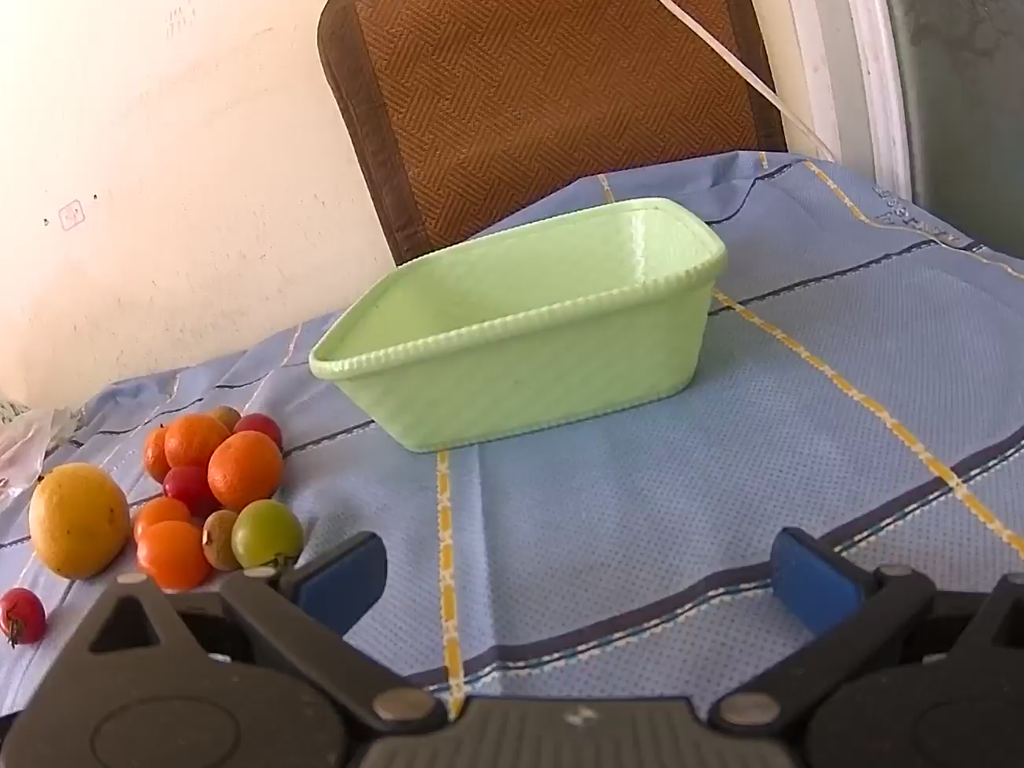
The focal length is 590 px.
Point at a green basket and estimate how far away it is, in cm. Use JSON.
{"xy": [527, 373], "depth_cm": 21.7}
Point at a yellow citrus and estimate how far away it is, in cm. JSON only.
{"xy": [77, 520], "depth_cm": 20.1}
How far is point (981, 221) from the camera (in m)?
0.38
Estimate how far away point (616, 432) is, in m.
0.22
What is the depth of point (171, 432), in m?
0.25
